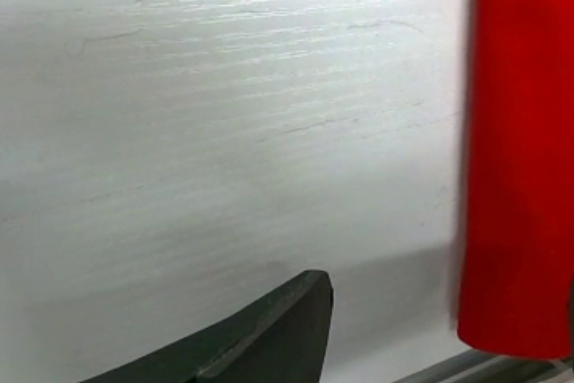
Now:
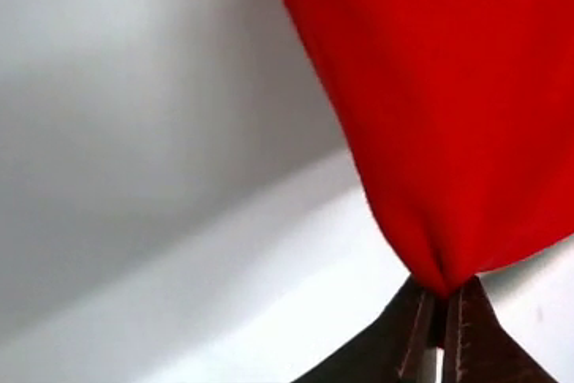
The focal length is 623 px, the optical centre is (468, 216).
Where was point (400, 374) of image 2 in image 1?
on the gripper
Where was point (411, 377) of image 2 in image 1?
on the gripper
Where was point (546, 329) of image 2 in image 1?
out of view
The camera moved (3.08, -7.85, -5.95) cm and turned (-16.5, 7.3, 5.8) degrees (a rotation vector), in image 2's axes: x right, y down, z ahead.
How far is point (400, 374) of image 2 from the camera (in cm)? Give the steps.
Same point in image 1: it moves with the camera, so can't triangulate
Depth ≈ 8.4 cm
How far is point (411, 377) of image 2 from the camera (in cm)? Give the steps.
Same point in image 1: it moves with the camera, so can't triangulate
Depth ≈ 8.5 cm
